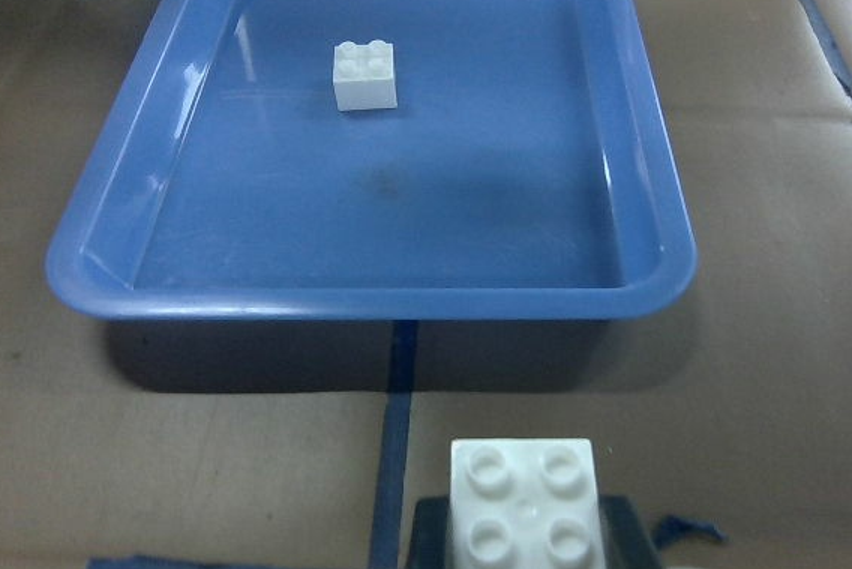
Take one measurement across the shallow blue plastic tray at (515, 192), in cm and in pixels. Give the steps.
Actual size ≈ 26.2 cm
Edge pixels: (107, 123), (662, 123)
Size in the image = 662 − 107 = 555 px
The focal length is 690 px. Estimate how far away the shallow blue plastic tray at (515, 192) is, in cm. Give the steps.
Distance = focal length × actual size ÷ size in the image = 690 × 26.2 ÷ 555 = 32.6 cm
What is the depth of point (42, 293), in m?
0.31
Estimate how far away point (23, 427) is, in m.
0.27
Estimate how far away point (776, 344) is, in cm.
29.2
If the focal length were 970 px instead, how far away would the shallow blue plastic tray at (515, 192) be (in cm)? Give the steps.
Distance = focal length × actual size ÷ size in the image = 970 × 26.2 ÷ 555 = 45.8 cm
